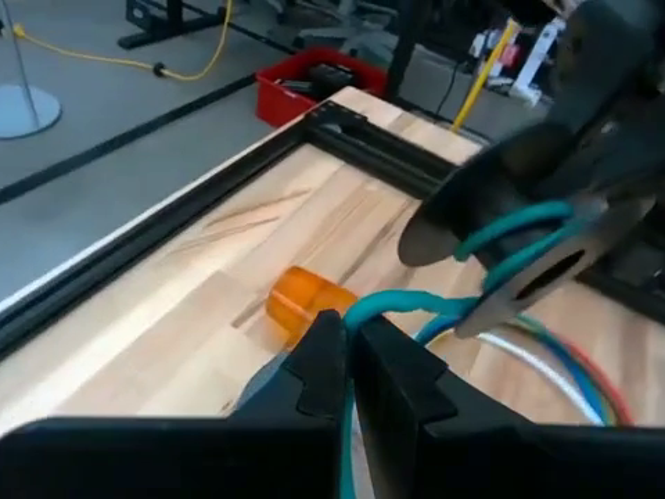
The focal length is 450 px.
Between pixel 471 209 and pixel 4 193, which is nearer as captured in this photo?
pixel 471 209

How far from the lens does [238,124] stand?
81.28 inches

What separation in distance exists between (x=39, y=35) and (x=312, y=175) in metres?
2.56

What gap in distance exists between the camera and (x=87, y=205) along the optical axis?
4.865 ft

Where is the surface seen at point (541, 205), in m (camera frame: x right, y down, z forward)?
(0.076, -0.016, 0.171)

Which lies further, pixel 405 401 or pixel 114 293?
pixel 114 293

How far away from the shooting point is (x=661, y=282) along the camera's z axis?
48.0cm

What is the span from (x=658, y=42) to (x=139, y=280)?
1.131 feet

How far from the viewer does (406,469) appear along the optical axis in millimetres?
62

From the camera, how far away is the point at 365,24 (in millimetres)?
2580

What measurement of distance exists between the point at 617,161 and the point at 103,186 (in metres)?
1.70

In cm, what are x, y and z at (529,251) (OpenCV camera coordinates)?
(7.2, 0.1, 17.0)

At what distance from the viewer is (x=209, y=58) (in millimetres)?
2481

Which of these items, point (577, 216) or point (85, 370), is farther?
point (85, 370)

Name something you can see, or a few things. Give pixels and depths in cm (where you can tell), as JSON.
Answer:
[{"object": "spool", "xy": [513, 228], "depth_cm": 17.3}, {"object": "green cord", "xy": [392, 305]}]

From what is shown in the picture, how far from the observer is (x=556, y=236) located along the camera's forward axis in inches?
6.64

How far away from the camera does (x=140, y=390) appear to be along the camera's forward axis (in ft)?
0.96

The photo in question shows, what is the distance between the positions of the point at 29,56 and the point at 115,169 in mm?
1035
